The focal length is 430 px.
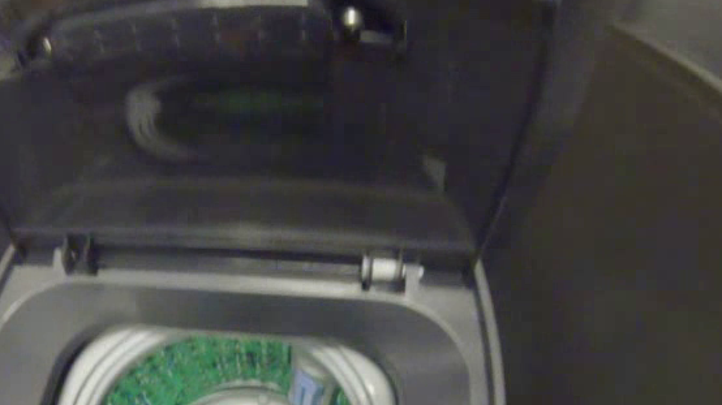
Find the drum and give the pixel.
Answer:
(82,383)

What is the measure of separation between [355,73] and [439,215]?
4.80 inches

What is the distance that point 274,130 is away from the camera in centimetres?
24.2

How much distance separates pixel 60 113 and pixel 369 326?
273 millimetres

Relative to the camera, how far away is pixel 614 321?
22.9 cm

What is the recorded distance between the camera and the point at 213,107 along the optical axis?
227mm

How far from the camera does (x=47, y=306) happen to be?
0.26 meters

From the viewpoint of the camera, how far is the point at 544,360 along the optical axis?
0.28 metres

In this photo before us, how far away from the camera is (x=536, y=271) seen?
31.9 cm

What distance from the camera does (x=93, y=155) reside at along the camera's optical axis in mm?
234

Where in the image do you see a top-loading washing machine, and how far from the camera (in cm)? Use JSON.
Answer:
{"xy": [5, 358], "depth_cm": 21.3}

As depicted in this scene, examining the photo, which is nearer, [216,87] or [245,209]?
[216,87]

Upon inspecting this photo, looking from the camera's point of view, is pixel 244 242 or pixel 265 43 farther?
pixel 244 242

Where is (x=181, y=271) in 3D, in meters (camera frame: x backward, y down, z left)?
(-0.292, 0.056, 0.132)

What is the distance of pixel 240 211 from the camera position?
0.910 ft

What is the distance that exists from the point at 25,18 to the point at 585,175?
13.95 inches

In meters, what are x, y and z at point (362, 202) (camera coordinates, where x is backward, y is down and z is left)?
(-0.280, 0.000, -0.001)

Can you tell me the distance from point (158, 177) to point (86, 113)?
6.8cm

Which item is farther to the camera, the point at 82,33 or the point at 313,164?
the point at 313,164
